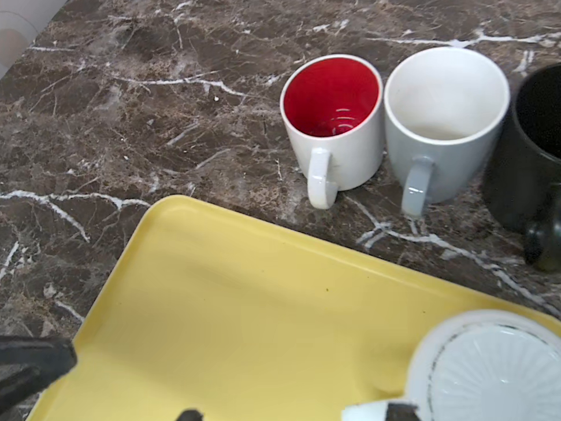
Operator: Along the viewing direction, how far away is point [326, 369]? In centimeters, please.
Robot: That's 29.6 cm.
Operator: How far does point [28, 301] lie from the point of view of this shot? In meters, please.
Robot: Around 0.395 m.
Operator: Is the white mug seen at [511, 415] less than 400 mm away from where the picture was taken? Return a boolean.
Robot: True
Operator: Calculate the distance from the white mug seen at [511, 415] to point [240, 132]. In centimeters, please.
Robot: Roughly 33.6 cm in a straight line.
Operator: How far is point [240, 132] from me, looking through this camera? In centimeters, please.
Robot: About 42.7 cm from the camera.
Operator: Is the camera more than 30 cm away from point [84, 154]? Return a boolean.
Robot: True
